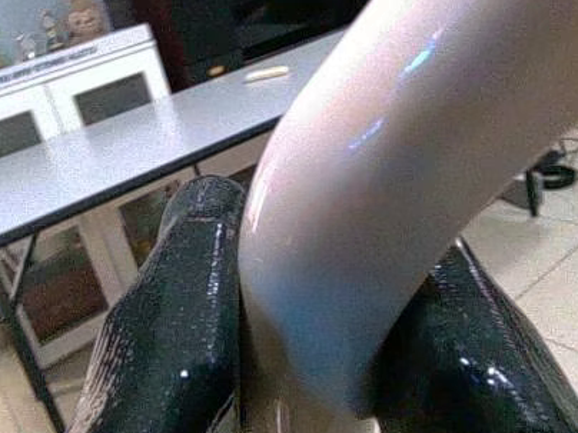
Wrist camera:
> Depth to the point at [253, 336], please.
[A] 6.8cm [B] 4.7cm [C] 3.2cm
[A] 6.8cm
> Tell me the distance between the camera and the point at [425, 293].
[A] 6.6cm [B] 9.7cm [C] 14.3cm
[A] 6.6cm
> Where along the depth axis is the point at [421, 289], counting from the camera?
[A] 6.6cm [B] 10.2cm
[A] 6.6cm
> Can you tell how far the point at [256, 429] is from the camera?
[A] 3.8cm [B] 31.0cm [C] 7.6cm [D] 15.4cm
[C] 7.6cm
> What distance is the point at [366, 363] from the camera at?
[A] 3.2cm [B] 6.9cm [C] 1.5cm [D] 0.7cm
[B] 6.9cm
